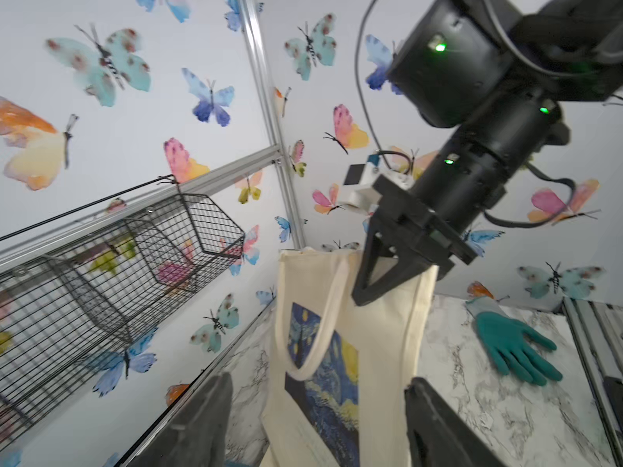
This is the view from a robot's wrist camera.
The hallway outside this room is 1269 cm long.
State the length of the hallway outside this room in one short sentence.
The hallway is 1269 cm long.
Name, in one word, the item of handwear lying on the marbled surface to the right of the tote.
Glove
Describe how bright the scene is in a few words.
Brightly and evenly lit
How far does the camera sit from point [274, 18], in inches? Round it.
Approximately 25 inches.
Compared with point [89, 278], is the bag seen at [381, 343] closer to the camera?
Yes.
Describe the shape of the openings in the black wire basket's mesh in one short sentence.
The openings in the mesh are small and four-sided.
